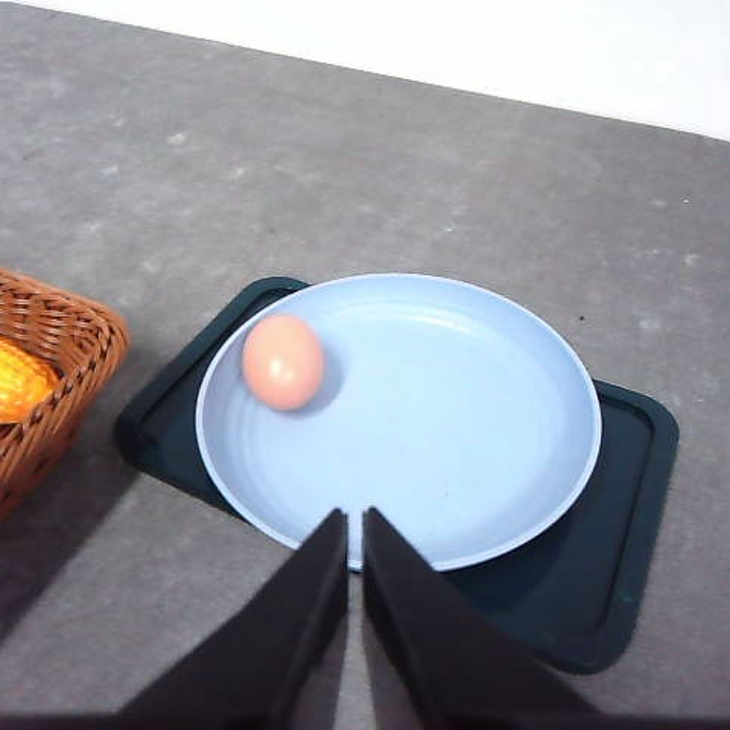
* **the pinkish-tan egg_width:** 1.6 inches
